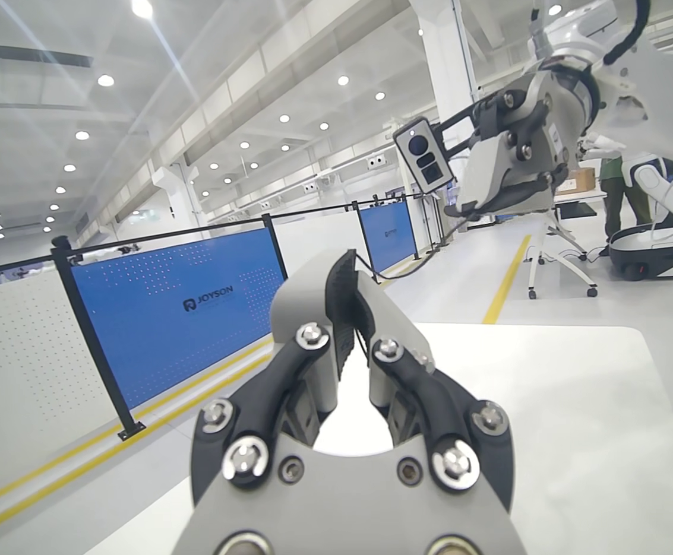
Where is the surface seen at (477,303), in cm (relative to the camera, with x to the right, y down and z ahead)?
(120.1, 22.4, 237.5)

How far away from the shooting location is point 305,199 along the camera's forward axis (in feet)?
23.929

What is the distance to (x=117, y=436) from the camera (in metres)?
1.693

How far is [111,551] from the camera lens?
0.336 metres

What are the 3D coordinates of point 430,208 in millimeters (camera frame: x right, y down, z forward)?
(1843, -1342, 5446)

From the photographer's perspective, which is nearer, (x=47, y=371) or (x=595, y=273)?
(x=47, y=371)

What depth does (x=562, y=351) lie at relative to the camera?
450mm

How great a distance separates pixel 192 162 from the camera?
22.179 ft

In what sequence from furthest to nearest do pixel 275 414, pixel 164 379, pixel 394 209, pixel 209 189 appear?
pixel 209 189, pixel 394 209, pixel 164 379, pixel 275 414

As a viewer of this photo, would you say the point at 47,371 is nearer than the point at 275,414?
No

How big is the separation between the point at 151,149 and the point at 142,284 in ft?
20.908

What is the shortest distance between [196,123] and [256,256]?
5.044 meters

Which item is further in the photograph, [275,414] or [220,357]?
[220,357]

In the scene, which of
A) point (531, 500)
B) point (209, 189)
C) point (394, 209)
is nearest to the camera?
point (531, 500)

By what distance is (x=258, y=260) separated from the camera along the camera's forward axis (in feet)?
8.029

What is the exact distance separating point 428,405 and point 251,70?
21.277 ft

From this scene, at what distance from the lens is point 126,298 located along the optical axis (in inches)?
68.22

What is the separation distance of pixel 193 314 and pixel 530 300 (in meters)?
2.490

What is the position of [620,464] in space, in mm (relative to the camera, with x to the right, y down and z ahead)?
(289, 193, 253)

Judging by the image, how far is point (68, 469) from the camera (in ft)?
4.960

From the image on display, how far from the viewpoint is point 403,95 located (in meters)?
6.205

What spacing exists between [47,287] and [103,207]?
7.868 meters

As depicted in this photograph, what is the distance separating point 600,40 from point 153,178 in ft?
26.892
